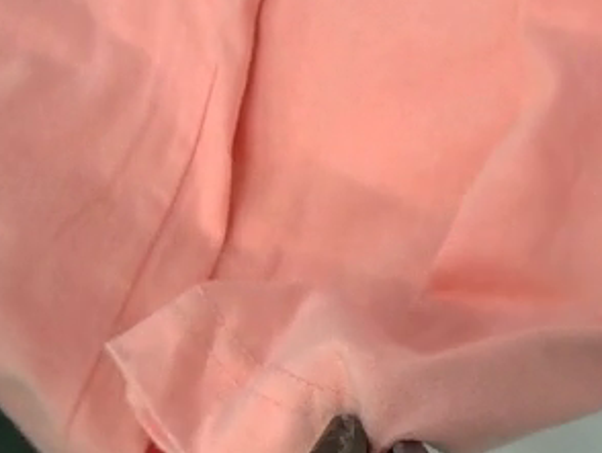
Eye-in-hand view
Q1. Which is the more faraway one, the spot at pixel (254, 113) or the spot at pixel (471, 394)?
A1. The spot at pixel (254, 113) is further away.

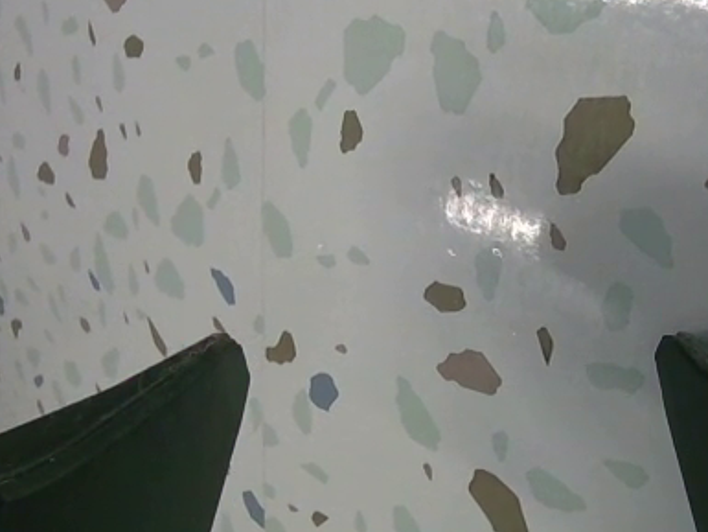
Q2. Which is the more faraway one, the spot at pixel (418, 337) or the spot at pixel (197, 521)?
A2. The spot at pixel (418, 337) is further away.

